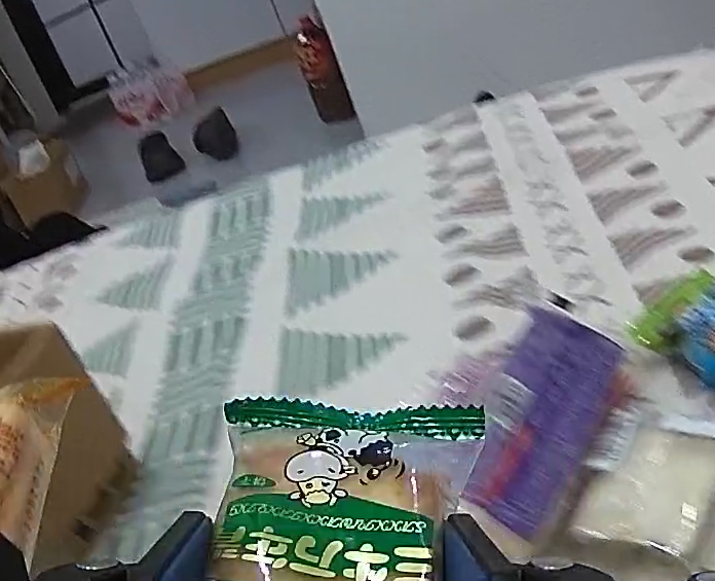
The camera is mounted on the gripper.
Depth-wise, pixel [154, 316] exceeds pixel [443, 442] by 37.5 centimetres.
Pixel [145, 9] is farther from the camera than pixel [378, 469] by 247.2 centimetres.
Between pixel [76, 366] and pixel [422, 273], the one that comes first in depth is pixel [76, 366].
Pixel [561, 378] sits 28.2 centimetres from the camera.
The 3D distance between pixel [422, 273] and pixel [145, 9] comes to 253.6 centimetres.
